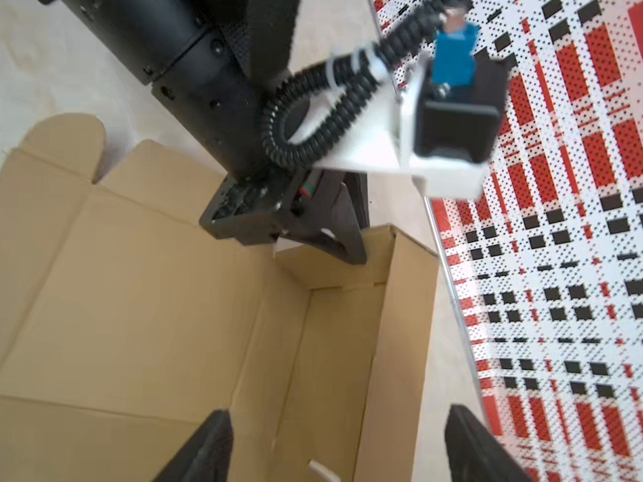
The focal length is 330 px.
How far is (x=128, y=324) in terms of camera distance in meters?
0.26

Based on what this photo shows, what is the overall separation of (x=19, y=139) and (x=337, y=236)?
251 millimetres

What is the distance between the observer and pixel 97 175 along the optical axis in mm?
271

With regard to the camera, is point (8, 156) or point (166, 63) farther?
point (8, 156)

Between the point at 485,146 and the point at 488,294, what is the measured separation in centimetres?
52.8

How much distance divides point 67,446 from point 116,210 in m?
0.15

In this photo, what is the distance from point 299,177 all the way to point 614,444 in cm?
61.6

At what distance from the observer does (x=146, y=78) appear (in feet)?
0.46

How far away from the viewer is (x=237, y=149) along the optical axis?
15.7 cm

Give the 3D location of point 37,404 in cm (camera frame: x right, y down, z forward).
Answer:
(-18.4, 10.0, 22.3)

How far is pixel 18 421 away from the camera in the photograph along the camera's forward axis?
0.22 metres

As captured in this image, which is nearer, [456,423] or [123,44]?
[456,423]

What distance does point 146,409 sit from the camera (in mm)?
254

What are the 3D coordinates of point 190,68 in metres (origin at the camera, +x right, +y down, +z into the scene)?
(-0.051, -0.064, 0.133)

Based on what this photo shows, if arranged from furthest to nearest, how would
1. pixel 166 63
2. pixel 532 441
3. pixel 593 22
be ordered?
pixel 532 441 > pixel 593 22 > pixel 166 63

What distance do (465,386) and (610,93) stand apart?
0.44 m

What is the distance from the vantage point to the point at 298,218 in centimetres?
15.0

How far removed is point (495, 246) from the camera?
1.810 feet

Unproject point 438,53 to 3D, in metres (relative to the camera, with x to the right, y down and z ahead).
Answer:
(0.040, -0.060, 0.111)

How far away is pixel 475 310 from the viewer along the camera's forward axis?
596 millimetres

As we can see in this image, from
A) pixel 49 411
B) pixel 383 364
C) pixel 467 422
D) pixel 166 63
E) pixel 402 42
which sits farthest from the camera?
pixel 49 411

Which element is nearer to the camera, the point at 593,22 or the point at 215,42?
the point at 215,42

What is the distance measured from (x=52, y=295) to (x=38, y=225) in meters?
0.05
